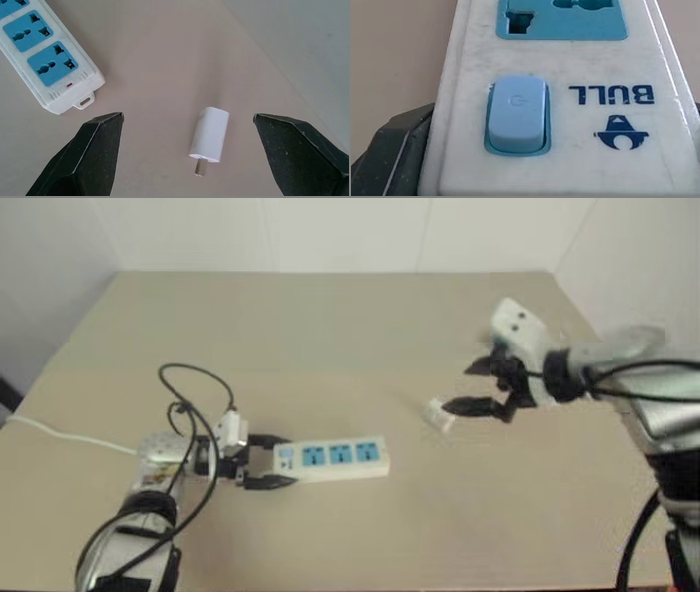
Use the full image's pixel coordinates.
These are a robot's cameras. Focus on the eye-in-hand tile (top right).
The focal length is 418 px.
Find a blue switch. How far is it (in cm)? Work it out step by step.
Location: (516, 114)
Edges: (486, 115), (547, 115)
Apparent span = 547 − 486 = 61 px
Actual span ≈ 1.2 cm
Distance = focal length × actual span ÷ apparent span = 418 × 1.2 ÷ 61 = 8.2 cm
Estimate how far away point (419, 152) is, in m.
0.079
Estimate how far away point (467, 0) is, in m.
0.118
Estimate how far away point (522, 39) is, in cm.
10.2
